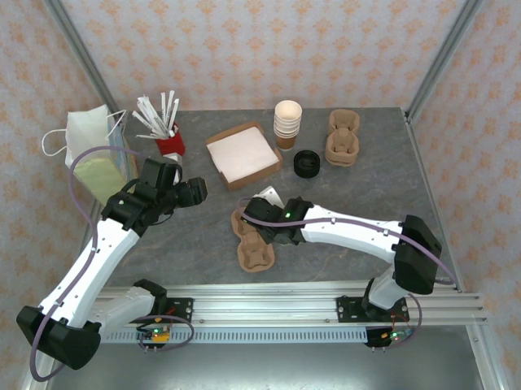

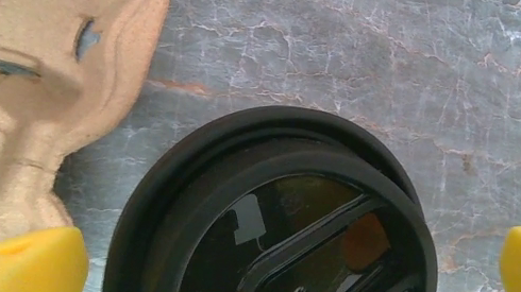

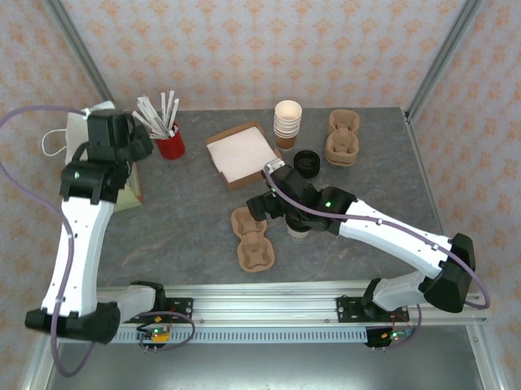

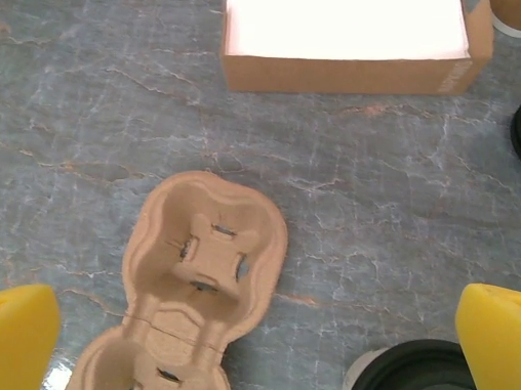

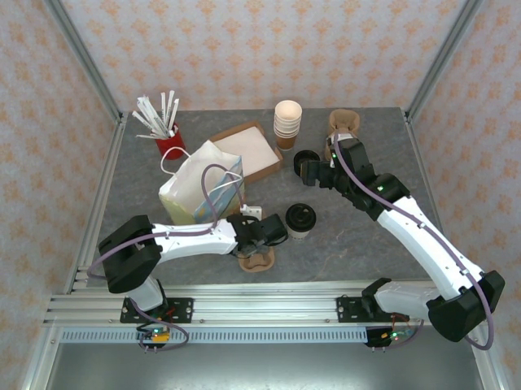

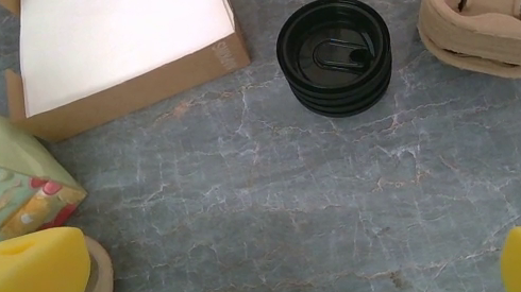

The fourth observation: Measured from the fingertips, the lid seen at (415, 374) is 0.121 m away.
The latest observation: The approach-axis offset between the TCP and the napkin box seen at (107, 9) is 0.337 m.
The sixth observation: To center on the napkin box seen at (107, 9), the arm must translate left.
